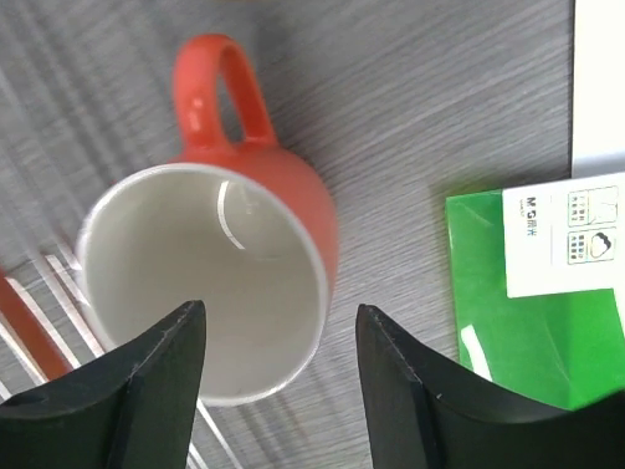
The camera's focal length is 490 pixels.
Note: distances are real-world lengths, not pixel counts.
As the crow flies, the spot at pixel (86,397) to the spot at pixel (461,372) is 65 mm.
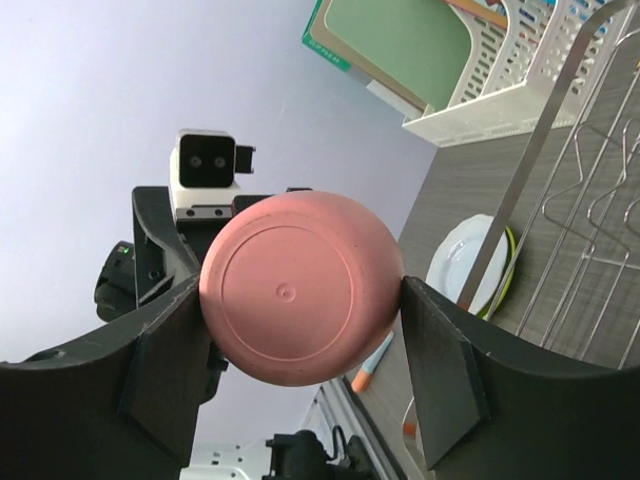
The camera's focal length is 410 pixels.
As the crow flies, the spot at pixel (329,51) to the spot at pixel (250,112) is 192 mm.
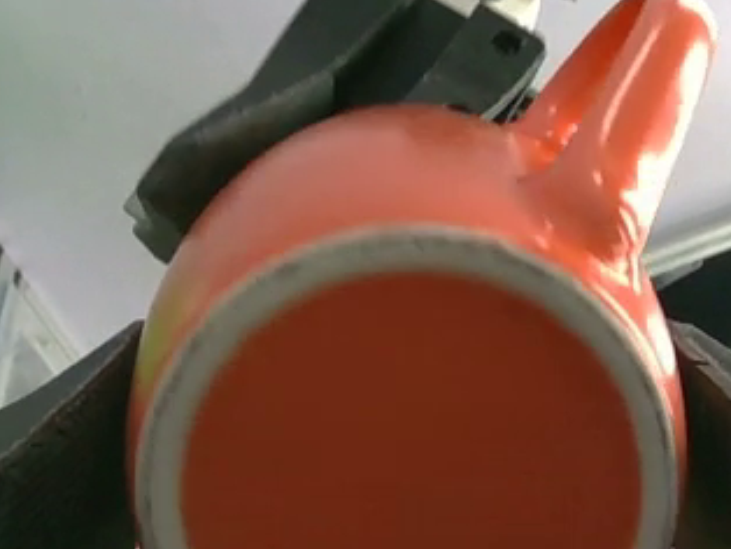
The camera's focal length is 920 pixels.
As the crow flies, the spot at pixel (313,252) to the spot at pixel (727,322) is 999 mm.
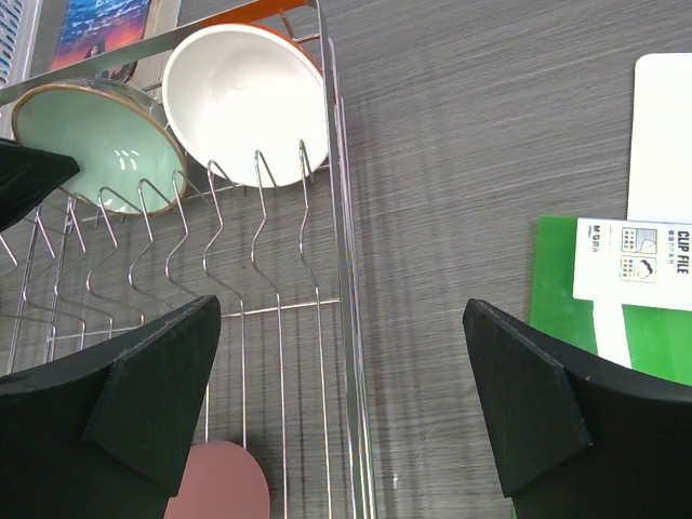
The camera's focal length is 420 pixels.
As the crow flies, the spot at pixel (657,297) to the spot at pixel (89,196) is 415 mm.
